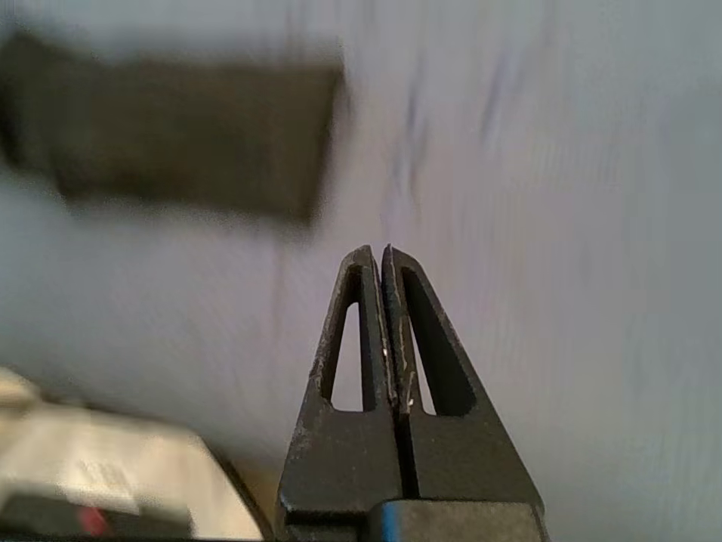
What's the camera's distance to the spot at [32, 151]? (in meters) 0.374m
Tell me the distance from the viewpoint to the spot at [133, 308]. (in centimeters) 37.7cm
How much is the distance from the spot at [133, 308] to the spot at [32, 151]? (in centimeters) 15.1cm
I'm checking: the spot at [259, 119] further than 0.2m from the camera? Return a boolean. true
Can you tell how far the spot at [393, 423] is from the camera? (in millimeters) 83mm
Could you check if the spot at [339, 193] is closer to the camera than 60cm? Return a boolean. true
